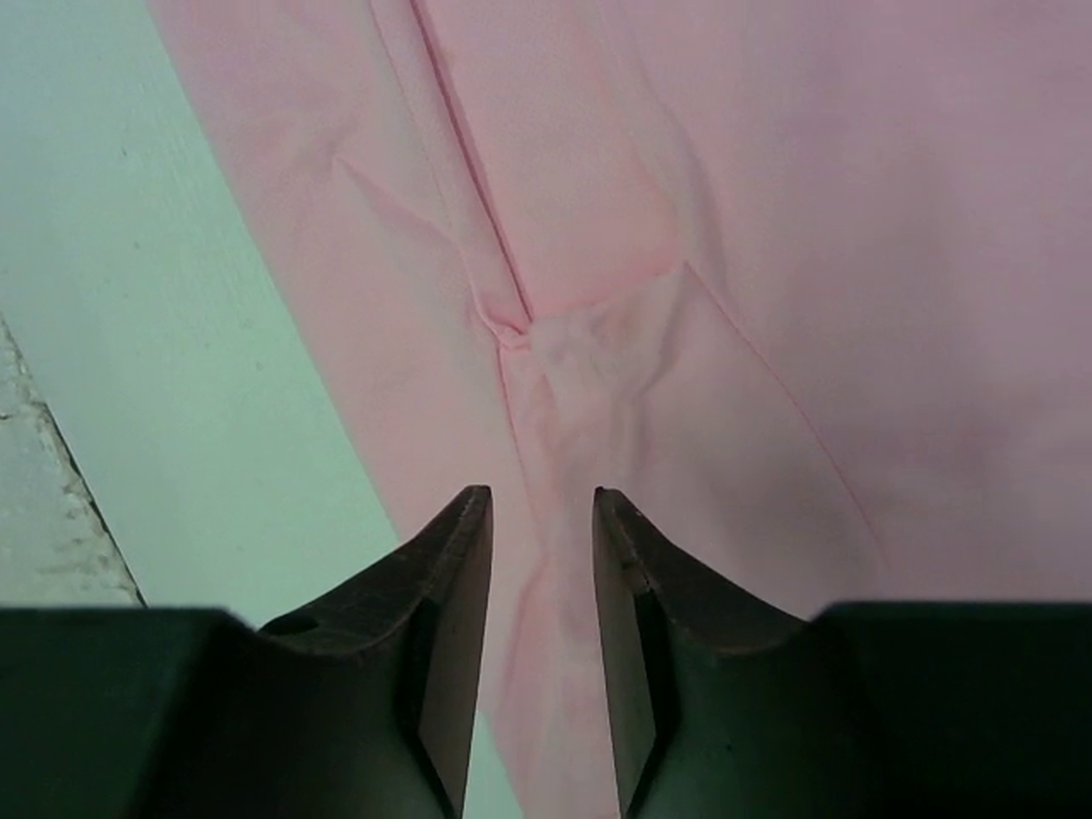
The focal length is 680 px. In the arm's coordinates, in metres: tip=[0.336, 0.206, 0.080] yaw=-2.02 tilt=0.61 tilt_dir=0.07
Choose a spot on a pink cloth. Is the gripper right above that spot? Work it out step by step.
Pink cloth: pixel (821, 222)
Where the gripper would land: (620, 400)
Offset right in the picture ~ 0.054 m
Offset up in the picture ~ 0.055 m
Picture right, in the arm's axes = (cos(yaw), sin(yaw)) = (cos(-2.02), sin(-2.02)) = (-0.434, -0.901)
Picture up, in the arm's axes = (-sin(yaw), cos(yaw)) = (0.901, -0.434)
Move = offset right * picture right + offset up * picture up = 0.054 * (-0.434, -0.901) + 0.055 * (0.901, -0.434) = (0.026, -0.073) m
Goal = tip + move = (0.336, 0.206) + (0.026, -0.073) = (0.362, 0.133) m
Distance to move = sqrt(0.026**2 + (-0.073)**2) = 0.077 m
Lined up (within 0.02 m)? 0.077 >= 0.02, so no
